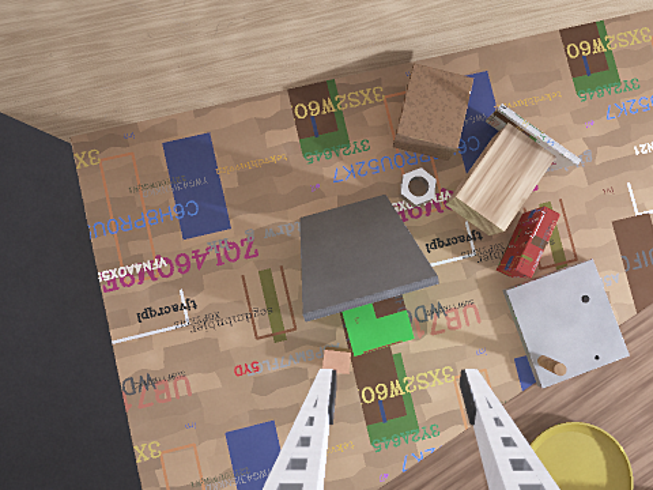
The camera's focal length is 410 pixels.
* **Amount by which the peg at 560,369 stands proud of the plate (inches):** 1.6
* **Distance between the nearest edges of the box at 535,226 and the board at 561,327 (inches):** 0.4
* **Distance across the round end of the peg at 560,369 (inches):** 0.5
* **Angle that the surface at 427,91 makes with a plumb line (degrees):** 90
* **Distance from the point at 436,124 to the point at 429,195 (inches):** 3.1
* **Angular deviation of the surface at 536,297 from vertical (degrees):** 90
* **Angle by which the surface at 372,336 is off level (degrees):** 0
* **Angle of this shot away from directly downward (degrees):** 5
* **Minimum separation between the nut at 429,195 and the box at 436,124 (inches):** 0.9
